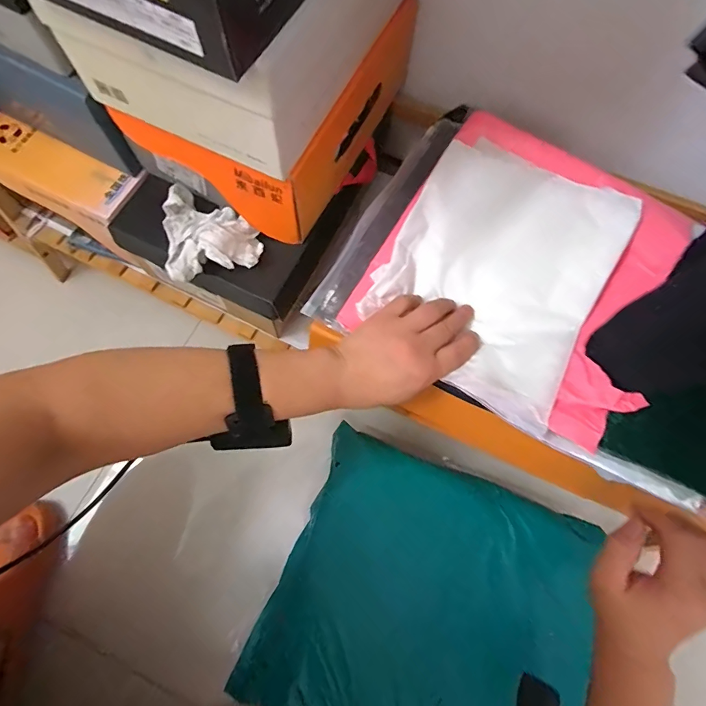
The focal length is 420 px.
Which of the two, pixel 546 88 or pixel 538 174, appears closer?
pixel 538 174

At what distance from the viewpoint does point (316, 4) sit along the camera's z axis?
29.8 cm

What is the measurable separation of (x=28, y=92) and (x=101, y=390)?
0.450m

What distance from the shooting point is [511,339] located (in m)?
0.405

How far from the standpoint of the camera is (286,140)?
0.339 meters

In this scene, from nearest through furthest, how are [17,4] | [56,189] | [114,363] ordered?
[114,363] < [17,4] < [56,189]

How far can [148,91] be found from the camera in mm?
344

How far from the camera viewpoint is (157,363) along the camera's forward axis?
11.79 inches

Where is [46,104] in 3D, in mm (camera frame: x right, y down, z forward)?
(-373, -303, 503)

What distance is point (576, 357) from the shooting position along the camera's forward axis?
1.276ft

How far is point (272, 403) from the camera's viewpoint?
0.331 m

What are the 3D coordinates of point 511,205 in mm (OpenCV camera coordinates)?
(163, -151, 424)

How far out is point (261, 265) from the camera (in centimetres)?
46.5

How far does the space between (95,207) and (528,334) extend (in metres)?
0.498

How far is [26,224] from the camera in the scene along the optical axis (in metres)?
0.603

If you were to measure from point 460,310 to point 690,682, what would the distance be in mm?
632

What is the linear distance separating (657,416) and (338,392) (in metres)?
0.274

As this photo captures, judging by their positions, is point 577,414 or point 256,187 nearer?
point 577,414

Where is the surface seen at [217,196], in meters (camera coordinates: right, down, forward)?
(-0.155, -0.178, 0.472)

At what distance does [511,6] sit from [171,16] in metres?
0.383

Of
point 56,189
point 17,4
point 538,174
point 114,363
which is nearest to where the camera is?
point 114,363

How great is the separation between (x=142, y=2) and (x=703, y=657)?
0.936 meters

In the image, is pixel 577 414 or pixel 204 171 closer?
pixel 577 414
